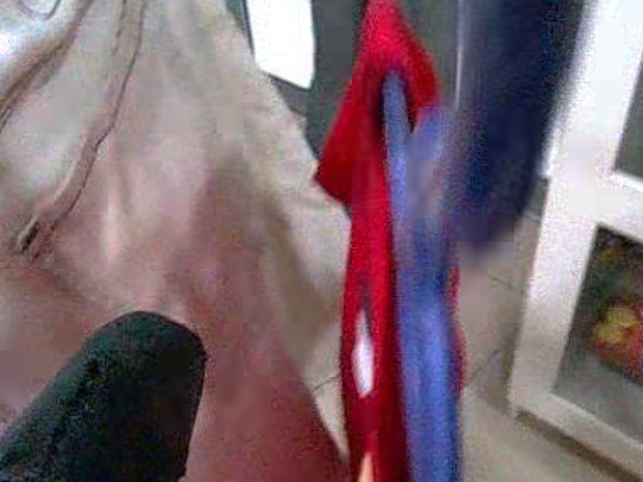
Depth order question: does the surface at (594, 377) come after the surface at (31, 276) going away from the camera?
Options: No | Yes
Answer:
Yes
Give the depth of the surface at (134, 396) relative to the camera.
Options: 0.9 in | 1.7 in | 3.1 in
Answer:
3.1 in
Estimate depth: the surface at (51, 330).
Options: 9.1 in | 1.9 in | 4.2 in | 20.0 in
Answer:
9.1 in
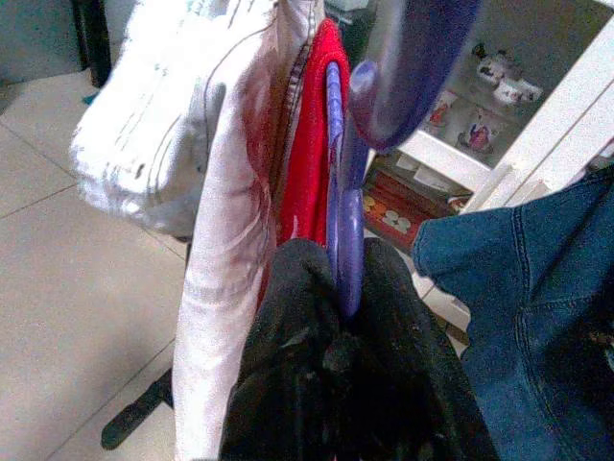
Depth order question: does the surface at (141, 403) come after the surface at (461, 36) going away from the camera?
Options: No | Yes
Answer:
Yes
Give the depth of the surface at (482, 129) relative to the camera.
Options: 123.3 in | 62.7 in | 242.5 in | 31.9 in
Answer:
31.9 in
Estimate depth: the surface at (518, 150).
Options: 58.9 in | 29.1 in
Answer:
29.1 in
